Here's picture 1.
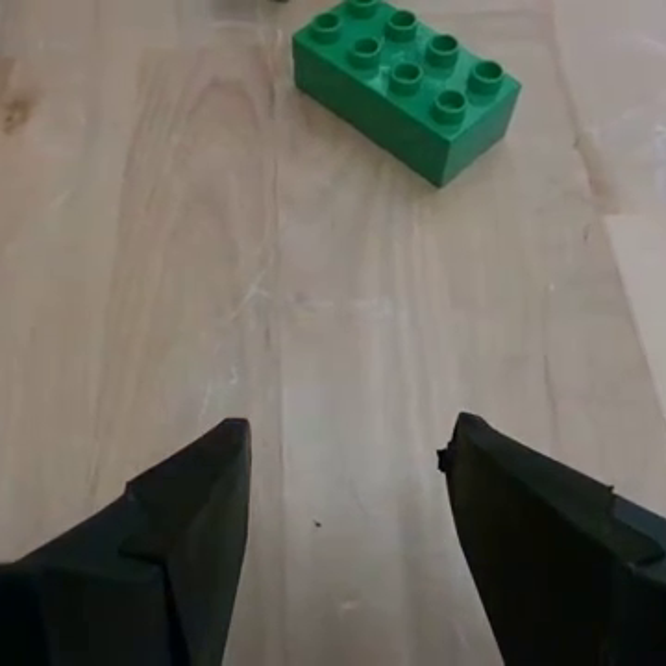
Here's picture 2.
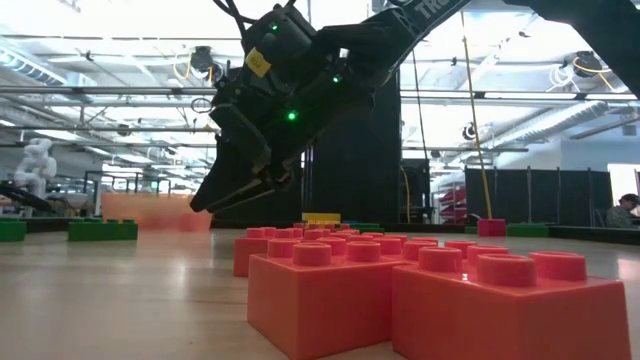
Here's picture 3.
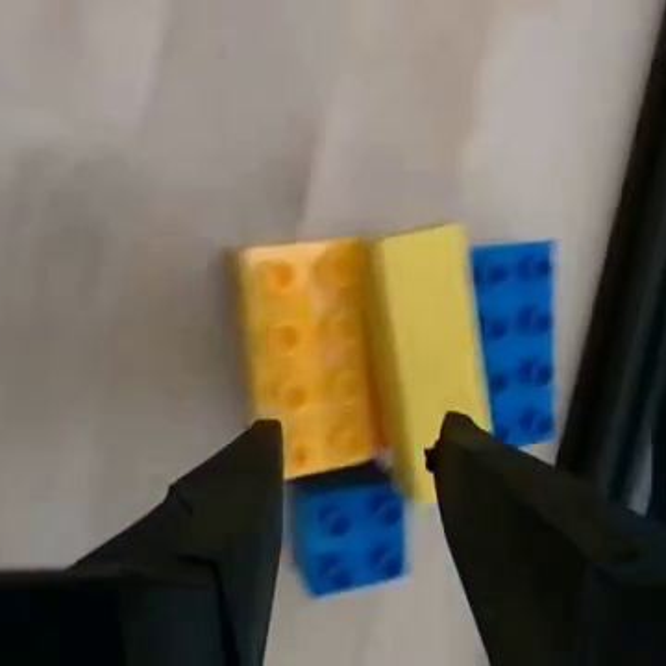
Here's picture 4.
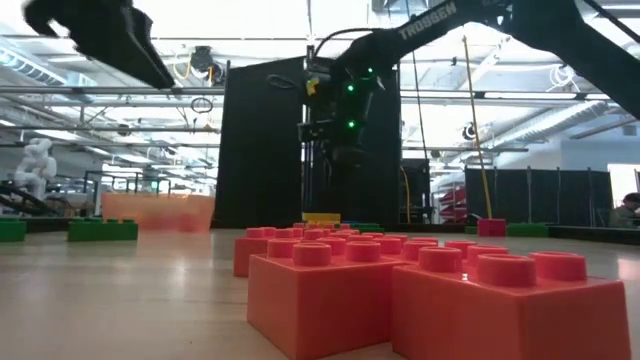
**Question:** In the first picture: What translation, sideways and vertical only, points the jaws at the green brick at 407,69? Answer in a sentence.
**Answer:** Depth aside, aligning with the green brick at 407,69 needs a move of 0.02 m to the right and 0.07 m up.

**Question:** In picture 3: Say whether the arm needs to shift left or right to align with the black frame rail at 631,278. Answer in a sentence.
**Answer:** The black frame rail at 631,278 is positioned to the gripper's right.

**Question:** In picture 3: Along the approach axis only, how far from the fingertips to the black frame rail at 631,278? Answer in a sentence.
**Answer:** The axial distance from the jaws to the black frame rail at 631,278 is 0.10 m.

